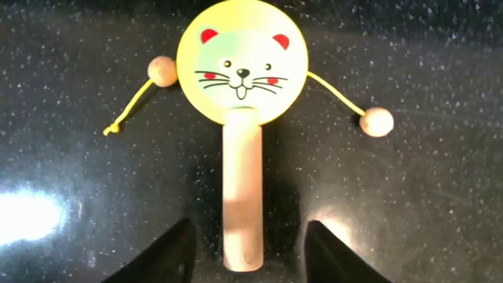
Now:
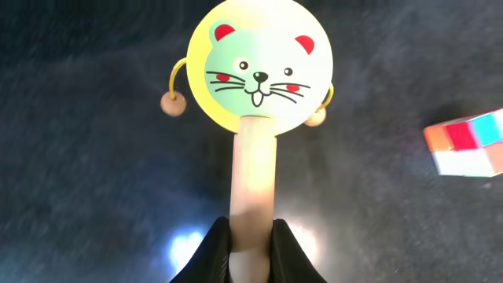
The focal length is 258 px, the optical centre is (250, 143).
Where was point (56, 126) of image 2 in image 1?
[463, 212]
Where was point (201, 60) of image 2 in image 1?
moved
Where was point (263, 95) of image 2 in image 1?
moved
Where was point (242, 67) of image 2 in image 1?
moved
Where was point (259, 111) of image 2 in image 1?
moved
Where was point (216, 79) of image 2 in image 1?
moved
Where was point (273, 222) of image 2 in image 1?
on the gripper
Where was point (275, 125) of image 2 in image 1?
moved
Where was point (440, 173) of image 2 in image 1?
out of view
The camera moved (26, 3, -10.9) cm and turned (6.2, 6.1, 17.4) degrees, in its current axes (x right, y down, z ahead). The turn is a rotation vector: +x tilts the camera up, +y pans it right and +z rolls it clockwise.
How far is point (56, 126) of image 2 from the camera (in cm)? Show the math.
In image 1: (463, 212)
Lens distortion: small
With the camera's turn undone = (463, 212) rotated by (-6.2, -6.1, -17.4) degrees = (438, 176)
Disparity in x = 438 - 56 = 382 px
Pixels from centre = 438 - 250 = 188 px
Depth = (focal length * move right - pixels from centre * move ahead) / disparity = (258 * 26 - 188 * (-10.9)) / 382 = (6708 - (-2049.2)) / 382 = 8757.2 / 382 = 22.9 cm
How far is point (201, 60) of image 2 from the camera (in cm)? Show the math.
In image 1: it moved, so can't triangulate
Depth by eye: about 8.7 cm
